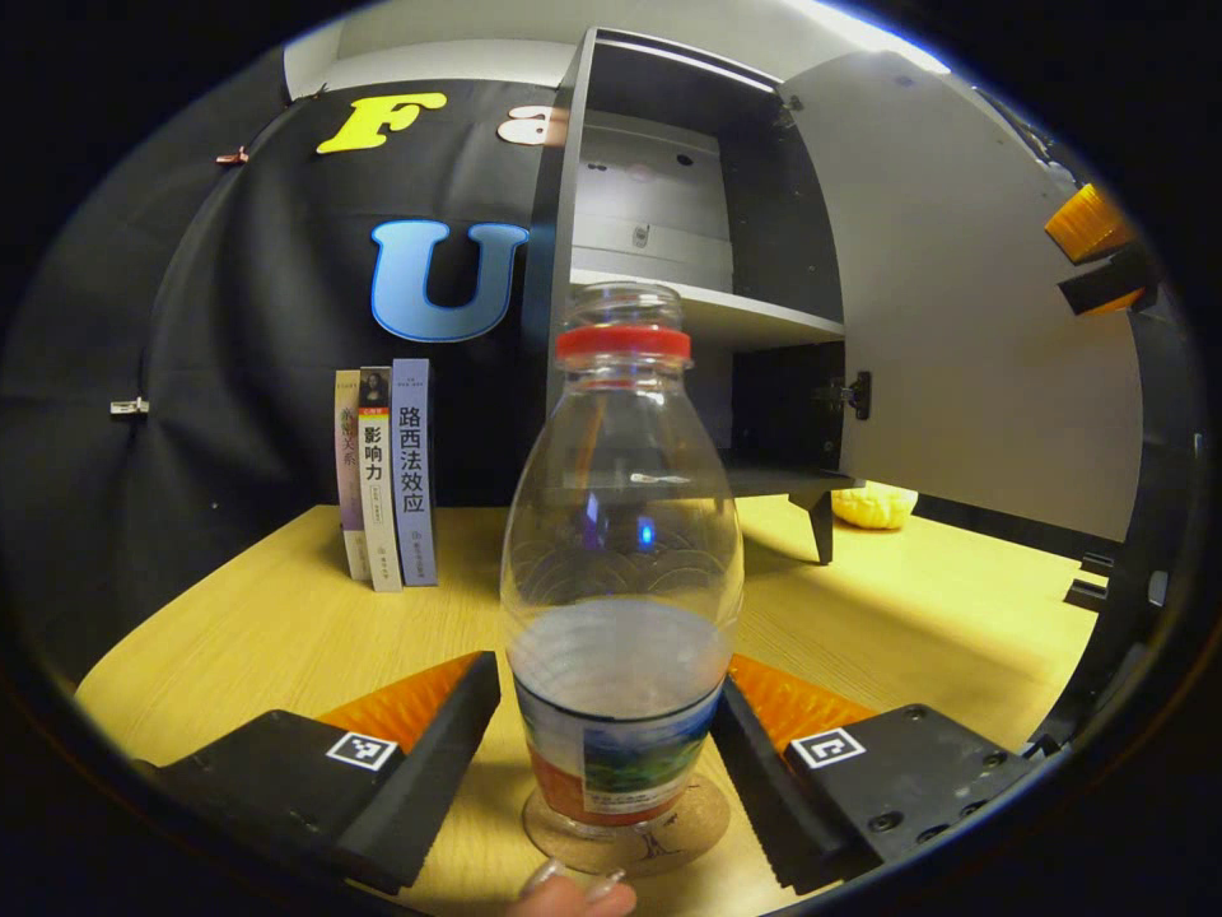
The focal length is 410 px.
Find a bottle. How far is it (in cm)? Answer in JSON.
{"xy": [621, 571], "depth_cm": 9.0}
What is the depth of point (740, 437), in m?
0.65
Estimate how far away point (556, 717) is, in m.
0.09
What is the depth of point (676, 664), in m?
0.09
